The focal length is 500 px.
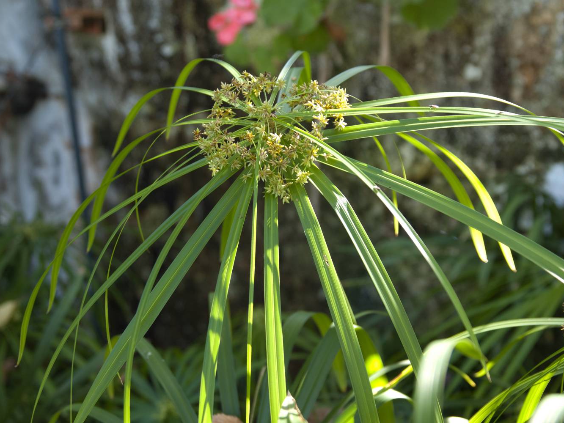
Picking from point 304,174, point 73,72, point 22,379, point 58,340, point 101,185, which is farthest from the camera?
point 73,72

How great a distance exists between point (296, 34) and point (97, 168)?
0.77 meters

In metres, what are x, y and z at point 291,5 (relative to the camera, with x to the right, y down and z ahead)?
(0.02, -0.51, 1.25)

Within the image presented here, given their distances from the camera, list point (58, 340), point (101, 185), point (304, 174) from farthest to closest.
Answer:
point (58, 340), point (101, 185), point (304, 174)

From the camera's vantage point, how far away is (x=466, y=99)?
1.44m

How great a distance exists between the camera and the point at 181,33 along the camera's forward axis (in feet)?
5.05

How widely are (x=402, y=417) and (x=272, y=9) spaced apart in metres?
0.97

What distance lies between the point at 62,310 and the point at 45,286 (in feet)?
1.07

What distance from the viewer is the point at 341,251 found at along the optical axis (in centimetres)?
156

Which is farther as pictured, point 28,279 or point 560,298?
point 28,279

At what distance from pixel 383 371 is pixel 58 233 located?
123 centimetres

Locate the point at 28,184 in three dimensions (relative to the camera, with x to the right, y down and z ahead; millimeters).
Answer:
(-884, -94, 1769)

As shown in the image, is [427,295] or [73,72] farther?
[73,72]

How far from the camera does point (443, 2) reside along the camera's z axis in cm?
133

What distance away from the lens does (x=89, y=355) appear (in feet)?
4.55

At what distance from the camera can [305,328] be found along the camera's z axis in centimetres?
136

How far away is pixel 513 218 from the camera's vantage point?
1347 mm

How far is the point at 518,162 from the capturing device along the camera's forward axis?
4.77 feet

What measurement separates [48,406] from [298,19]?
3.51 ft

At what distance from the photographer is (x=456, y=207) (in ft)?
1.34

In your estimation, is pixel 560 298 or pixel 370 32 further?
pixel 370 32

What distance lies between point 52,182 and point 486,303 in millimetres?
1409

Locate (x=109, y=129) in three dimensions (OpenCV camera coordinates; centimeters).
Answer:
(-55, -26, 161)
